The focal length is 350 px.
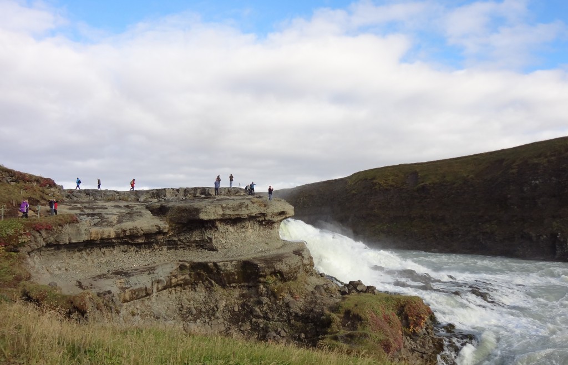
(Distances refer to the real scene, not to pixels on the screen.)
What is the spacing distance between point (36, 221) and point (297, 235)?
2177 centimetres

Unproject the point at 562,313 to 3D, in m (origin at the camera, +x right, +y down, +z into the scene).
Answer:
(15.82, 7.44, 20.11)

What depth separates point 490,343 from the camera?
53.7 ft

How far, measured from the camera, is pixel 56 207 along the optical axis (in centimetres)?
1923

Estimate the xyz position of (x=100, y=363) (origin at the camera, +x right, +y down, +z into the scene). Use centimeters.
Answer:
(-321, 317, 621)

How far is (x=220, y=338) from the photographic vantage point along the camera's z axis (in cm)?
1000

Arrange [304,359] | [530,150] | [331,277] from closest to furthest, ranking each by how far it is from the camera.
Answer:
[304,359] → [331,277] → [530,150]

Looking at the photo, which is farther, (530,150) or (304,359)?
(530,150)

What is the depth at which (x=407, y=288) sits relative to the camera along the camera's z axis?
2459 cm

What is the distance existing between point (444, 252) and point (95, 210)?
4566cm

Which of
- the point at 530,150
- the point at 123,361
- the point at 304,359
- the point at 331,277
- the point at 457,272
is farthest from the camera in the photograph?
the point at 530,150

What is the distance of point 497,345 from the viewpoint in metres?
16.2

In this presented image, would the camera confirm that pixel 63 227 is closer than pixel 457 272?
Yes

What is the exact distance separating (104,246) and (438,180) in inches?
2233

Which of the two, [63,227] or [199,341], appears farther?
[63,227]

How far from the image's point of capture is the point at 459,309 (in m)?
20.2

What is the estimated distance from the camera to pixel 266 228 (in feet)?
80.3

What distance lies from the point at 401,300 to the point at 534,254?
3340 centimetres

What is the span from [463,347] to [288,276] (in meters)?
9.03

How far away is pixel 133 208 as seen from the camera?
21406 millimetres

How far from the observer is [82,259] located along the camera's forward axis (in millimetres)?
17484

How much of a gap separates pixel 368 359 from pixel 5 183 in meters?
23.2

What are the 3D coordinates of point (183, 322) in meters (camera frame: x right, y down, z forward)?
(-4.77, 6.67, 16.88)
